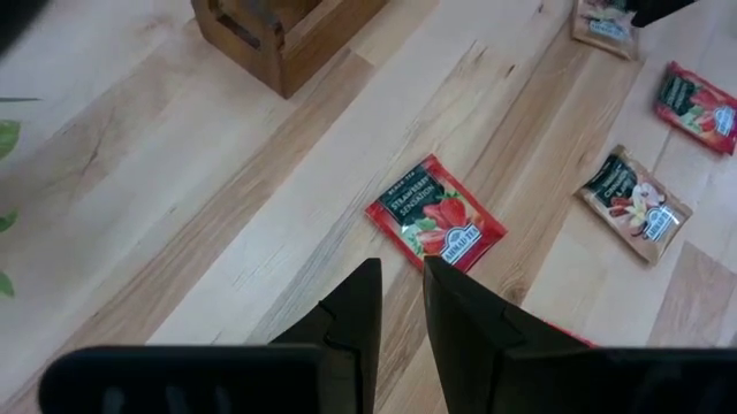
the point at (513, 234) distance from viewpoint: 26.0 cm
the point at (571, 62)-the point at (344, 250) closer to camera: the point at (344, 250)
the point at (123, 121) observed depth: 24.1 cm
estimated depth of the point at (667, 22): 34.5 cm
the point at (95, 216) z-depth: 22.2 cm
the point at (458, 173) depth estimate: 26.7 cm
